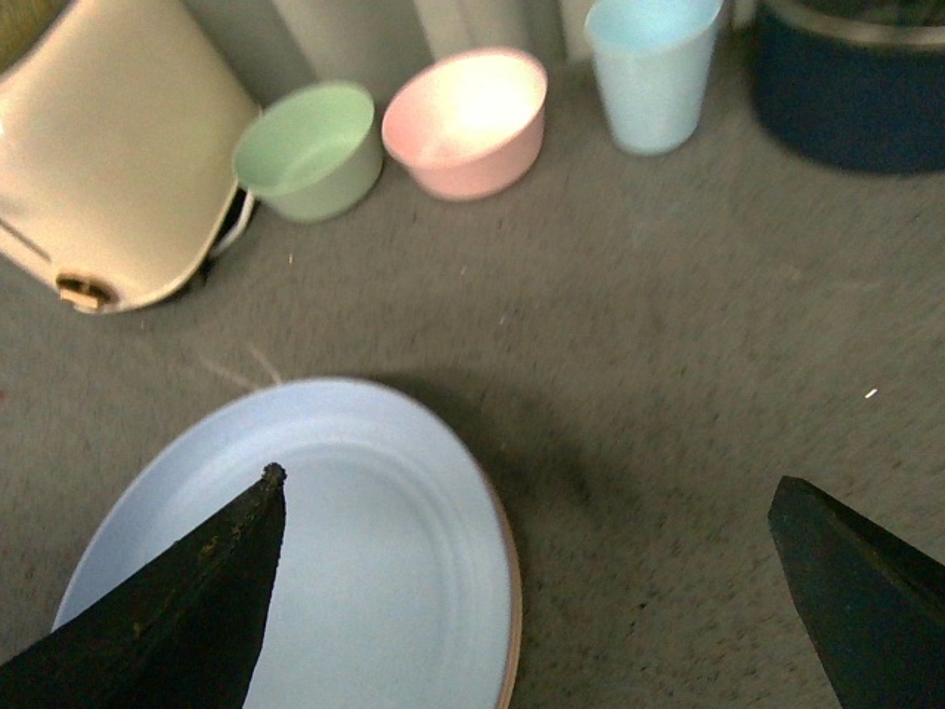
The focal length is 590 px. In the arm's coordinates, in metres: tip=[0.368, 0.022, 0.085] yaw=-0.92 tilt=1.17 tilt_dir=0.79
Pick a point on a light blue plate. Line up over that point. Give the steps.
Light blue plate: at (312, 548)
Spot straight below the gripper: (626, 663)
Gap right in the image ≈ -0.145 m
Gap up in the image ≈ 0.054 m
Image right, in the arm's axes = (cos(yaw), sin(yaw)) = (cos(-0.92), sin(-0.92)) = (0.606, -0.796)
Image up, in the arm's axes = (-sin(yaw), cos(yaw)) = (0.796, 0.606)
Move = gap right × image right + gap up × image up = -0.145 × (0.606, -0.796) + 0.054 × (0.796, 0.606) = (-0.045, 0.148) m
Goal = tip + move = (0.368, 0.022) + (-0.045, 0.148) = (0.323, 0.170) m
Length of the move = √((-0.045)² + 0.148²) = 0.155 m
Lined up already (within 0.02 m)? 0.155 ≥ 0.02, so no
